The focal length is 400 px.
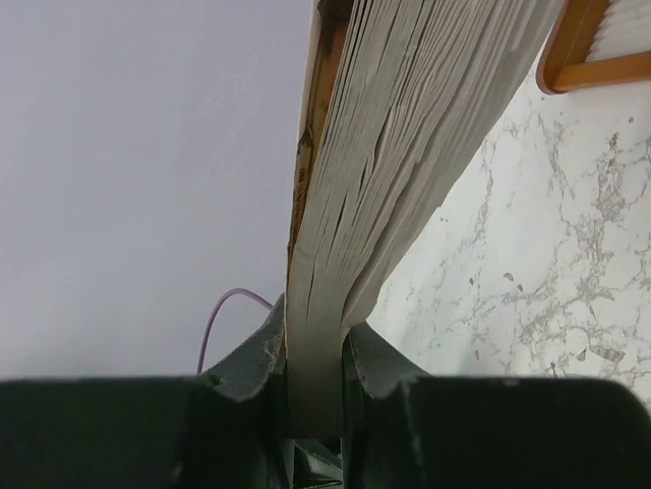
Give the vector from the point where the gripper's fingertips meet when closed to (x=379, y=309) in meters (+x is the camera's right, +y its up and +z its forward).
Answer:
(0.101, -0.091, 0.549)

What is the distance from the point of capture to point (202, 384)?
39 mm

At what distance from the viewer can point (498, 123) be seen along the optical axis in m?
0.485

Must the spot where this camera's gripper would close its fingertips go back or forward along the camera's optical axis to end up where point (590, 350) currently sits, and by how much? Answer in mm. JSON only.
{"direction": "forward", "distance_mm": 156}

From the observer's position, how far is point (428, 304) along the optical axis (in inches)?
21.49

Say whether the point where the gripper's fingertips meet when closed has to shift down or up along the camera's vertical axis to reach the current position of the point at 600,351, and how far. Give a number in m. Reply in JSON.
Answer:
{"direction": "down", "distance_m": 0.060}

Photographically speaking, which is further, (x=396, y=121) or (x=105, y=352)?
(x=105, y=352)

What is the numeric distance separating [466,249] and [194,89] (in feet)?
1.657

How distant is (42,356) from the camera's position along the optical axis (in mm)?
763

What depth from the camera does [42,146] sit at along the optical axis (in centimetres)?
65.0

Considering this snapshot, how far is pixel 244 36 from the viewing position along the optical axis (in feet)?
2.137

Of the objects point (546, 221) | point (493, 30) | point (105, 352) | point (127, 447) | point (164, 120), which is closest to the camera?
point (127, 447)

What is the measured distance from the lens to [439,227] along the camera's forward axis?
564 mm

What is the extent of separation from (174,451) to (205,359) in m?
0.856

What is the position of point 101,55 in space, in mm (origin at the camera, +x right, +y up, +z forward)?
(-353, 301, 624)

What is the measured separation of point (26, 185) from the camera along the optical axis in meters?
0.665

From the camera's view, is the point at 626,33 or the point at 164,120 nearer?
the point at 626,33

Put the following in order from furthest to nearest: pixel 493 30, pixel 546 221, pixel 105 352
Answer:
pixel 105 352, pixel 546 221, pixel 493 30

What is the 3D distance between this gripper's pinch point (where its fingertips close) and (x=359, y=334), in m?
0.049

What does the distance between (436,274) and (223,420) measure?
528 millimetres

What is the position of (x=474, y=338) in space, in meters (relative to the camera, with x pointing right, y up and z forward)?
(0.167, -0.103, 0.439)

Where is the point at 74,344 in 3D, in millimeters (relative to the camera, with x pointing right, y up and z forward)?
(-485, -193, 767)

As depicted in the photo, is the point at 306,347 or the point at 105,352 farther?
the point at 105,352

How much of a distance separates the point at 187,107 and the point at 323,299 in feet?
2.196

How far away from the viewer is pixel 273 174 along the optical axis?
0.730 metres

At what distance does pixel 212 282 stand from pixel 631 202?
66.4 centimetres

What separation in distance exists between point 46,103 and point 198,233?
31.6 cm
